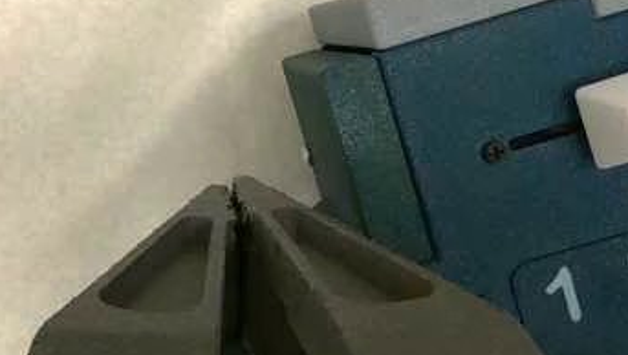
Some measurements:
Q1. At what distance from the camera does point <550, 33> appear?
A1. 152 mm.

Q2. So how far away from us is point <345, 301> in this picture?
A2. 95 mm.

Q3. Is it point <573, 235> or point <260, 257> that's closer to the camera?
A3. Point <260, 257>.

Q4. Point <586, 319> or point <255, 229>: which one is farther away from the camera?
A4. Point <586, 319>.

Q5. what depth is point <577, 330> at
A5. 162 mm.

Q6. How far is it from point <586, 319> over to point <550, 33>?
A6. 54 mm.

